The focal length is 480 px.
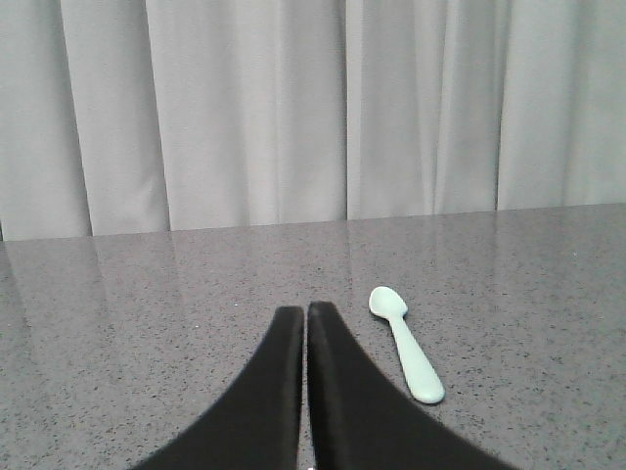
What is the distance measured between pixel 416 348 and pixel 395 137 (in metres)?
0.430

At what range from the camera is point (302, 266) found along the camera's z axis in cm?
56.6

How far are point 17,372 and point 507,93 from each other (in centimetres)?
68.7

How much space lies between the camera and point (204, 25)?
0.687 m

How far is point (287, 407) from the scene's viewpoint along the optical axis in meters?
0.074

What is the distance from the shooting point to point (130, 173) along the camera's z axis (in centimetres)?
72.7

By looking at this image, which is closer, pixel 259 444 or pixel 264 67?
pixel 259 444

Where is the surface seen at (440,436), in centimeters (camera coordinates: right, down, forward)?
(1.9, 3.0, 6.6)

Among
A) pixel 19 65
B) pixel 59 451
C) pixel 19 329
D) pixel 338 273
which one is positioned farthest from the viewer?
pixel 19 65

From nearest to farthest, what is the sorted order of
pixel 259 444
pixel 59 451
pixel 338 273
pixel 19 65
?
pixel 259 444, pixel 59 451, pixel 338 273, pixel 19 65

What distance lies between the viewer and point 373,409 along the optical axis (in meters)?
0.073

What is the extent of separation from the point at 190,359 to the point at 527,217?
531mm

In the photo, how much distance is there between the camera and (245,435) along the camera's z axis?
6.6 centimetres

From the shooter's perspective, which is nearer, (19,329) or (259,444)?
(259,444)

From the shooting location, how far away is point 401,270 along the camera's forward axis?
0.538 m

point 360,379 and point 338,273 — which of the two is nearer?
point 360,379

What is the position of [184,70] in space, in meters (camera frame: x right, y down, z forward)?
(-0.168, -0.206, 0.694)

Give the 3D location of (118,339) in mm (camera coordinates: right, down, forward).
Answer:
(-161, 110, 428)

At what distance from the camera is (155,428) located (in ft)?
1.020

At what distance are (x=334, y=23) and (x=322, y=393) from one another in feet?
2.217

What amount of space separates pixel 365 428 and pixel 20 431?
333 mm

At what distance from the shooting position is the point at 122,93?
0.696 meters

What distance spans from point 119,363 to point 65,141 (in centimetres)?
44.8
